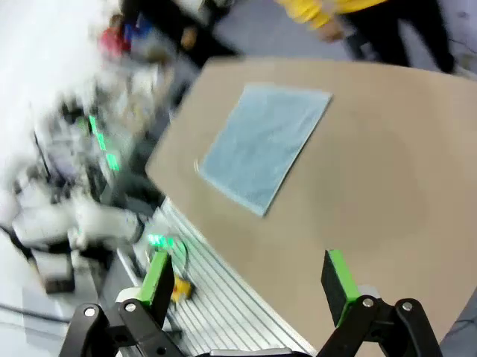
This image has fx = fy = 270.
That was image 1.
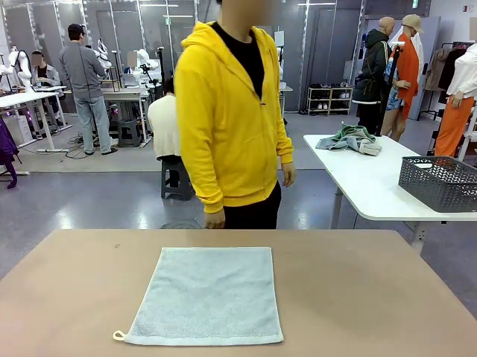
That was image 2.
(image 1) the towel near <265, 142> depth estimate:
703 millimeters
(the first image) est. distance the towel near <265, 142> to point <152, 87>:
1646 millimeters
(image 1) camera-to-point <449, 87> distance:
399 millimeters
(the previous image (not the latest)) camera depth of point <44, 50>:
3044 millimeters
